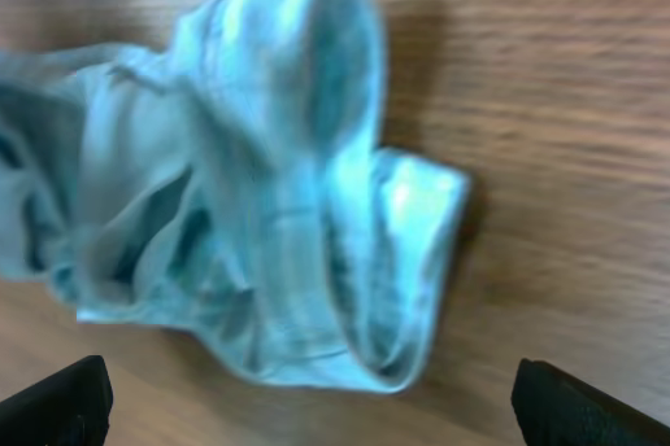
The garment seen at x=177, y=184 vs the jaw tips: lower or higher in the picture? The garment seen at x=177, y=184 is higher in the picture.
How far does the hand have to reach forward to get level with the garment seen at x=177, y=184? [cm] Counting only the direction the gripper points, the garment seen at x=177, y=184 is ahead of the jaw tips by 5.0 cm.
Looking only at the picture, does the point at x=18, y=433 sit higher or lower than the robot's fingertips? In the picture, the point at x=18, y=433 appears lower than the robot's fingertips.
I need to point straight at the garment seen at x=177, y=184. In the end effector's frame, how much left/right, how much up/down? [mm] The alignment correction needed for the garment seen at x=177, y=184 in the gripper's frame is 44 mm to the left and 29 mm up.
